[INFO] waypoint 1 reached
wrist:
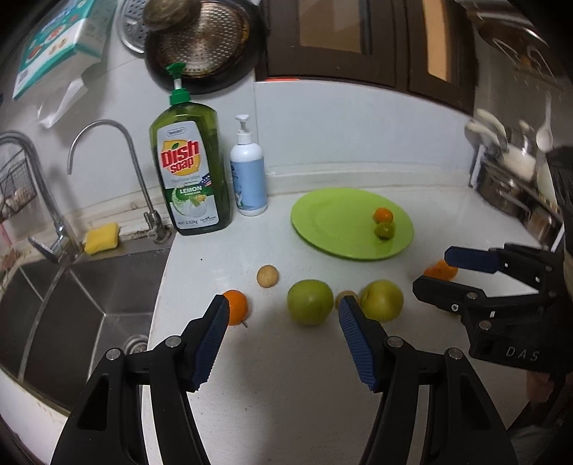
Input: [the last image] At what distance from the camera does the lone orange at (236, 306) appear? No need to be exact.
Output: about 22 cm
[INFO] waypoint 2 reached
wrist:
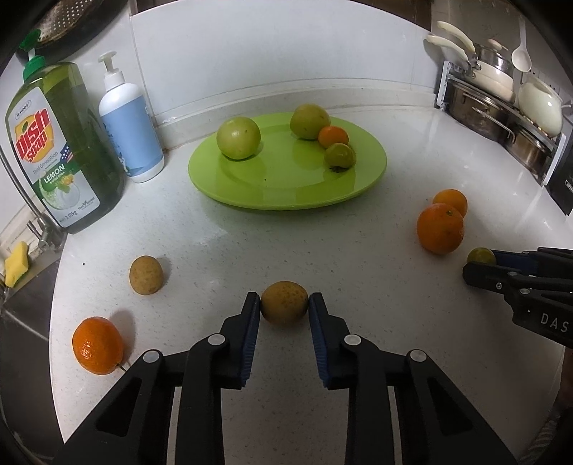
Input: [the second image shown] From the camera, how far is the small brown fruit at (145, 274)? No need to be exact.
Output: about 13 cm
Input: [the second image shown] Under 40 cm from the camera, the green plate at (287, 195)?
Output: yes
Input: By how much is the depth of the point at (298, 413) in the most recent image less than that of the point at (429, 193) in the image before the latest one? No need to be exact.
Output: 41 cm
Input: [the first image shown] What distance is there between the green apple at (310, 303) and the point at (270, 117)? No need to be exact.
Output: about 36 cm
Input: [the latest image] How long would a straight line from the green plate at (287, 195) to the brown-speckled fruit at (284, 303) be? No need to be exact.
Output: about 10 cm
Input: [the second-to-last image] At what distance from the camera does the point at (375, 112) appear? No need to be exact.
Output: about 41 cm
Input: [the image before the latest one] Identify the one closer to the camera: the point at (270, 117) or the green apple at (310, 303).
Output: the green apple at (310, 303)
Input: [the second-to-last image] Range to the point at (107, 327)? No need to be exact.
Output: about 43 cm
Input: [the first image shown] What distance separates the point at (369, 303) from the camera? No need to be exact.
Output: about 21 cm
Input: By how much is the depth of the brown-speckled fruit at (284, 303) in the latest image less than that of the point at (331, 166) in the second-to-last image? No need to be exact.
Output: 37 cm
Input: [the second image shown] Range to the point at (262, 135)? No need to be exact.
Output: about 28 cm
